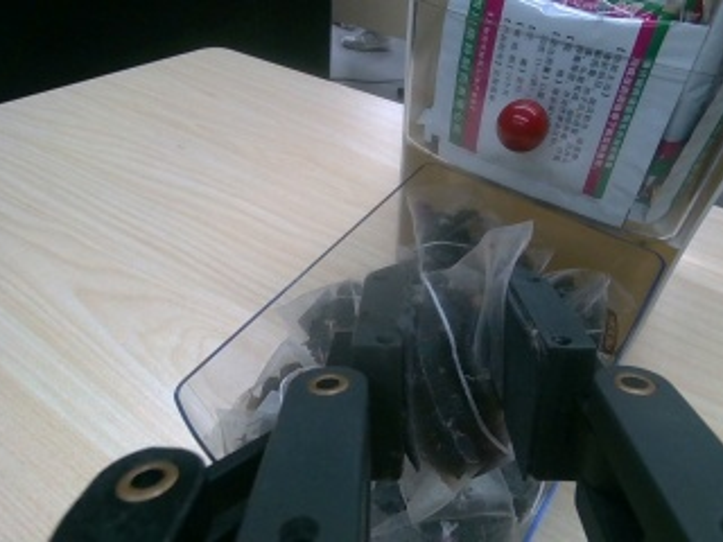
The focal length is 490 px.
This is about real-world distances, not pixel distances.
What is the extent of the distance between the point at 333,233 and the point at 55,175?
8.70 inches

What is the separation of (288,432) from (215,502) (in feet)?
0.045

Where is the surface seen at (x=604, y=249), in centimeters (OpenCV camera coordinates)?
(9.9, -0.9, 19.2)

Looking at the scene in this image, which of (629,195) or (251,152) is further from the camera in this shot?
(251,152)

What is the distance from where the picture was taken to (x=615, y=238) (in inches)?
7.23

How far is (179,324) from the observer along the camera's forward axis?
27.8cm

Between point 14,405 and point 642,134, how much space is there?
285mm

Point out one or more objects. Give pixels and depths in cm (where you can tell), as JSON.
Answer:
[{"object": "open drawer", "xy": [301, 317], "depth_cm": 19.6}, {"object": "clear tea sachet", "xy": [459, 339]}]

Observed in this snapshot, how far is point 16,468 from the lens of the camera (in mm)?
217

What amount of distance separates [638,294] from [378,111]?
0.363m

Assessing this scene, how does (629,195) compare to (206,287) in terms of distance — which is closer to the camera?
(629,195)

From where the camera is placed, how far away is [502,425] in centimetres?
8.9

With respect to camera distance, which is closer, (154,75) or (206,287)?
(206,287)

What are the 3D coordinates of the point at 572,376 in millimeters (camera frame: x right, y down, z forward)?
(32, 16, 72)

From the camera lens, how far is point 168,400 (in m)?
0.241

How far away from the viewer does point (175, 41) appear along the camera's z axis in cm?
98.8

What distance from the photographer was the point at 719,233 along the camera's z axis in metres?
0.352

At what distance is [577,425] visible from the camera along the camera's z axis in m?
0.074
